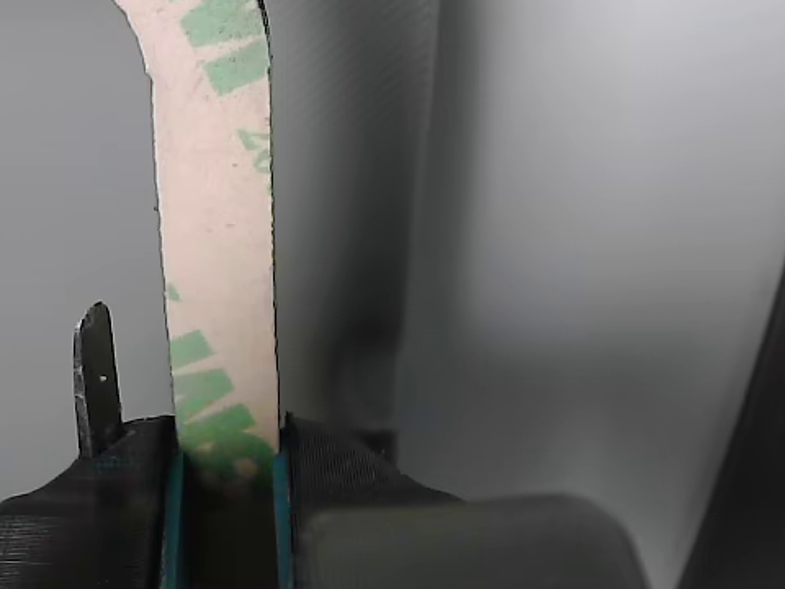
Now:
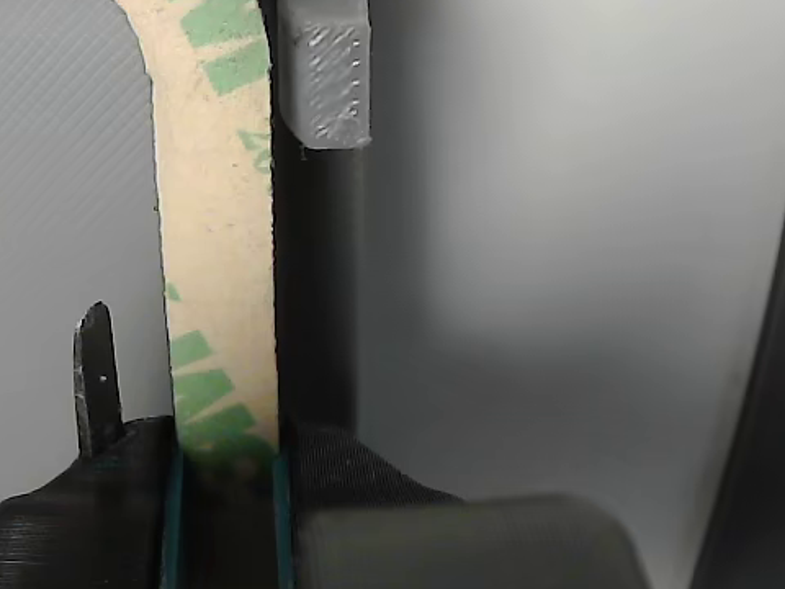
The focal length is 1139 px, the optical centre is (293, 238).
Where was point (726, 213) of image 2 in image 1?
[761, 121]
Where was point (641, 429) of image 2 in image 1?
[674, 326]
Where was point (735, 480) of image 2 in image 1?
[759, 389]
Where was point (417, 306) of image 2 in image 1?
[474, 180]
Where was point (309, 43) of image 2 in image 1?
out of view
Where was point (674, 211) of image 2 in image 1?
[714, 113]
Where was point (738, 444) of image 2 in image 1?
[763, 353]
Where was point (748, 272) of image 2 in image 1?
[779, 180]
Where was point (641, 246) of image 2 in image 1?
[682, 143]
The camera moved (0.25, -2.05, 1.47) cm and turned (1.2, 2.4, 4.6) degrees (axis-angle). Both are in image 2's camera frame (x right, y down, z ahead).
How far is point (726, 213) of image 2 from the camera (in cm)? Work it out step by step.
Match in image 1: (761, 121)
Lens distortion: too large to triangulate
Depth by eye: about 18.5 cm
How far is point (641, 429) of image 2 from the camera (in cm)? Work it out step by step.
Match in image 1: (674, 326)
Lens distortion: too large to triangulate
Depth by eye: about 20.7 cm
